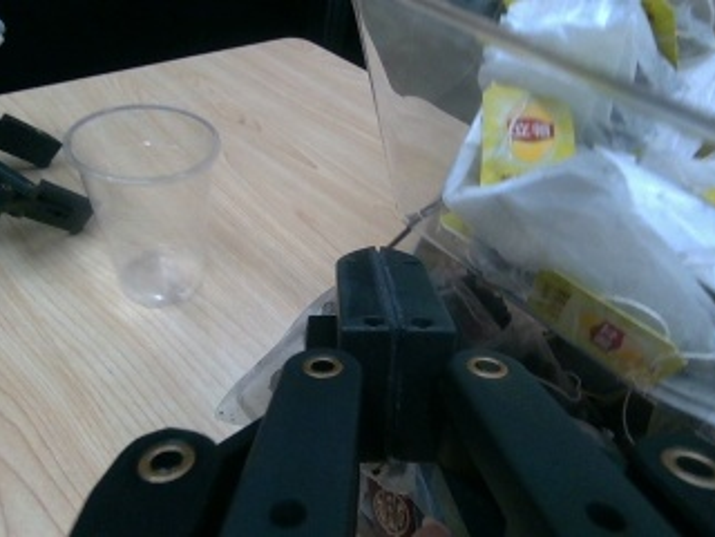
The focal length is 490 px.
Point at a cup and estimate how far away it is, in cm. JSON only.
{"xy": [144, 195], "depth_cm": 21.7}
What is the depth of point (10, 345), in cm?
24.5
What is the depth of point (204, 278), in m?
0.297
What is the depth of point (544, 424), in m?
0.061
